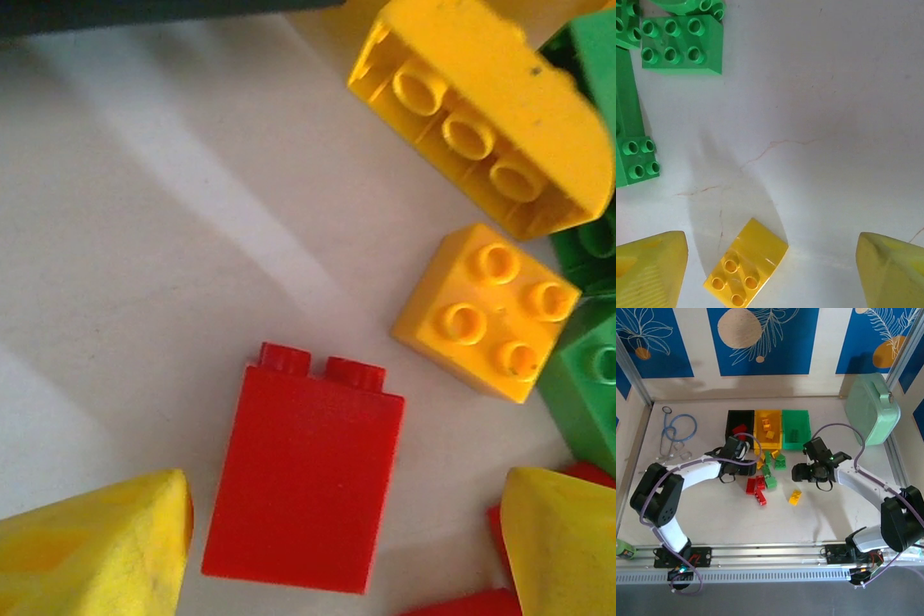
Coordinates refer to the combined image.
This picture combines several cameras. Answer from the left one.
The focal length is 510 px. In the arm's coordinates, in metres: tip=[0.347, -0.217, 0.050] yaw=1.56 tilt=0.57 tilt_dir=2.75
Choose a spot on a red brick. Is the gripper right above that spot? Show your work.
Red brick: at (303, 484)
Where the gripper would land: (345, 493)
Error right in the image ≈ -0.008 m
Error up in the image ≈ 0.003 m
Image right, in the arm's axes = (cos(yaw), sin(yaw)) = (cos(1.56), sin(1.56)) = (0.011, 1.000)
Image up, in the arm's axes = (-sin(yaw), cos(yaw)) = (-1.000, 0.011)
Move = error right × image right + error up × image up = -0.008 × (0.011, 1.000) + 0.003 × (-1.000, 0.011) = (-0.003, -0.008) m
Target = tip + move = (0.347, -0.217) + (-0.003, -0.008) = (0.344, -0.225) m
Distance to move = √((-0.003)² + (-0.008)²) = 0.009 m
Lined up (within 0.02 m)? 0.009 < 0.02, so yes
